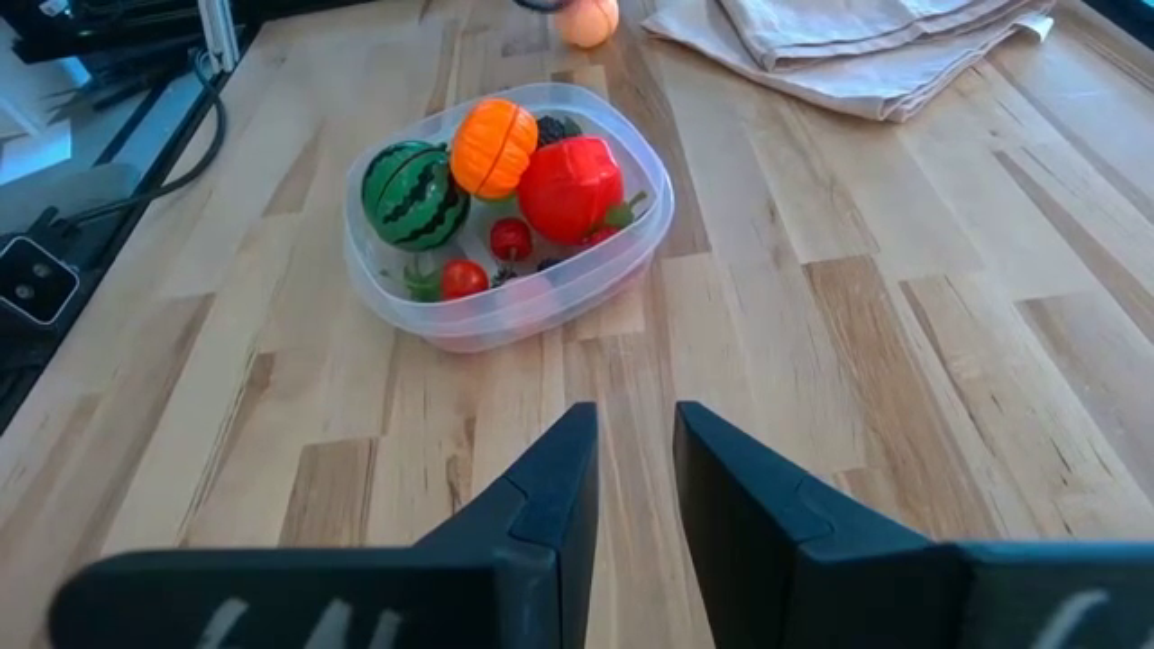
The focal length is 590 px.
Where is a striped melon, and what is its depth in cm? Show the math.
Location: (415, 199)
Opposite edges: (388, 147), (437, 245)
Size in the image = √((437 − 388)² + (245 − 147)²) = 110 px
True size ≈ 5.8 cm
Depth = focal length × true size / size in the image = 590 × 5.8 / 110 = 31.1 cm
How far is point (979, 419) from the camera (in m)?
0.243
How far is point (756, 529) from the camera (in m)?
0.066
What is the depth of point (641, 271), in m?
0.321
